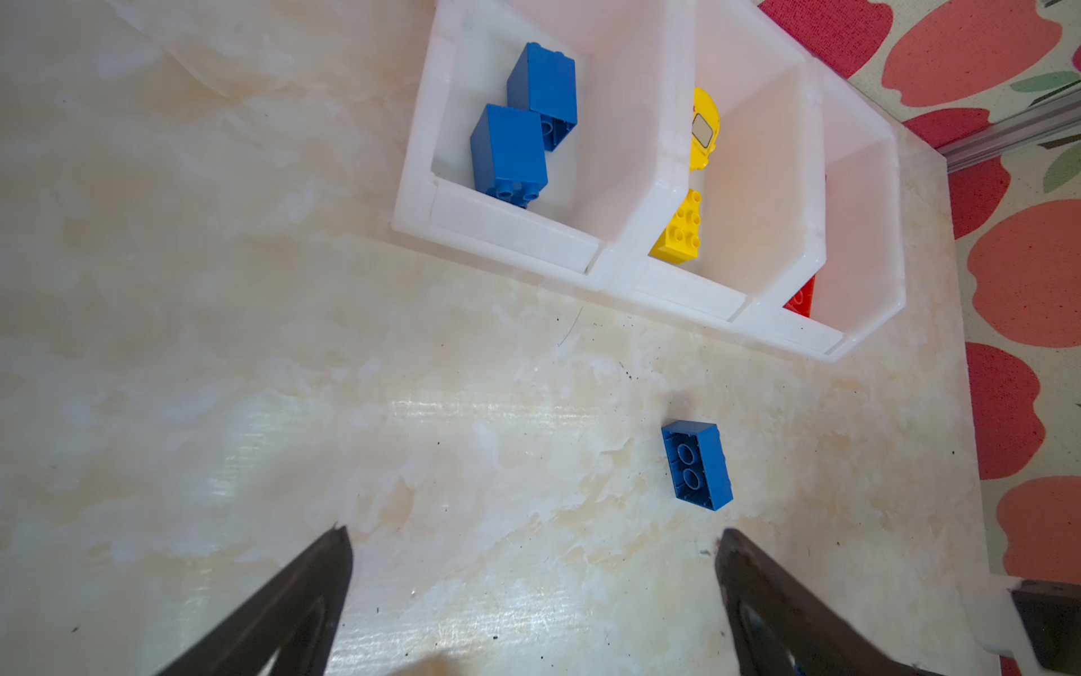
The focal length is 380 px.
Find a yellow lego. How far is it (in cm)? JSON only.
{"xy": [707, 118], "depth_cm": 27.6}
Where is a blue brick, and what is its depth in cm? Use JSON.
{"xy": [504, 142], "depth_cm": 20.0}
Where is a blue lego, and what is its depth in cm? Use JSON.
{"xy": [542, 90], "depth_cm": 21.5}
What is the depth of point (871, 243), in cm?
30.6
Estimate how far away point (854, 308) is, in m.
0.308
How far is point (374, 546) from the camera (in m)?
0.183
